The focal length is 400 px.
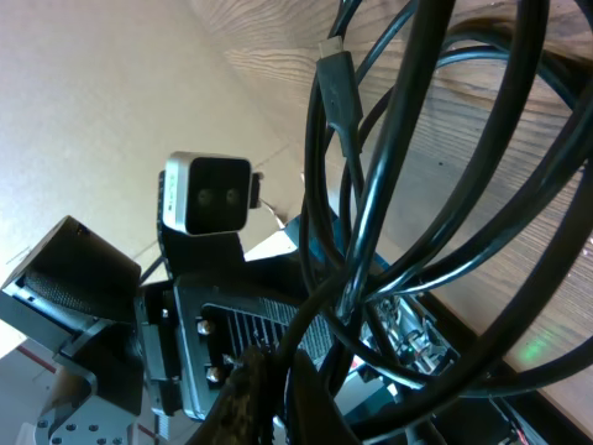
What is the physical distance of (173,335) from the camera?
193 mm

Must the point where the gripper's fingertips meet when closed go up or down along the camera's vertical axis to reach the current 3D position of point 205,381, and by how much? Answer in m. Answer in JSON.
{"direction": "down", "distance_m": 0.038}

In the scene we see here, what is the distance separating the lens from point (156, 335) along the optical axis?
18.9cm

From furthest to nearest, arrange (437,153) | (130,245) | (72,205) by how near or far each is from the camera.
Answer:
(130,245), (72,205), (437,153)

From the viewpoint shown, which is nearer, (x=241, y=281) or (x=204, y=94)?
(x=241, y=281)

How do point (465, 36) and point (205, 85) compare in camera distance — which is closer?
point (465, 36)

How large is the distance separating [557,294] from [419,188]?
0.330ft

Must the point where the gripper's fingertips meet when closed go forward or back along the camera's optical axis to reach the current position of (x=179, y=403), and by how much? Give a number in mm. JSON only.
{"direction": "forward", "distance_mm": 96}

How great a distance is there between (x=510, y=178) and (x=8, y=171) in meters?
0.848

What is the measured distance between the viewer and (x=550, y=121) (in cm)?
12.7

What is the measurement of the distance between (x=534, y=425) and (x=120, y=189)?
0.754 meters

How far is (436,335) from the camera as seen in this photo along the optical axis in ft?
1.385

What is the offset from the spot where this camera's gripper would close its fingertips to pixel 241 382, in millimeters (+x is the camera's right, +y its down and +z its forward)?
(-7, -6, -24)

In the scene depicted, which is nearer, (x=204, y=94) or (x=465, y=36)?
(x=465, y=36)

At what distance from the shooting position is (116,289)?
0.251m

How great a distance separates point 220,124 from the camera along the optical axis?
0.800 m

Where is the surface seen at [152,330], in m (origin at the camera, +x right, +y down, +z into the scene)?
(-0.069, 0.052, 0.190)

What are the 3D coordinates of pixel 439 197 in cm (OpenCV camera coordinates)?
(8.6, -1.5, 24.4)

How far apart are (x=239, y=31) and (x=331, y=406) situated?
0.452 meters

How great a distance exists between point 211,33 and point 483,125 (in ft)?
1.987

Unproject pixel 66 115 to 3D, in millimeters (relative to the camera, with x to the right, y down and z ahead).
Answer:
(-426, -197, 722)

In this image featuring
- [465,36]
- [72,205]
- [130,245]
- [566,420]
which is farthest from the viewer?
[130,245]

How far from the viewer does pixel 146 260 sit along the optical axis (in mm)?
851

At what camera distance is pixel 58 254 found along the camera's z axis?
232mm

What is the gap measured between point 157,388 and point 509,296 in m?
0.213

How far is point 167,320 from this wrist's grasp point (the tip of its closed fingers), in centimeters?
11.8

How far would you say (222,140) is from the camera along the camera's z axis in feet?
2.668
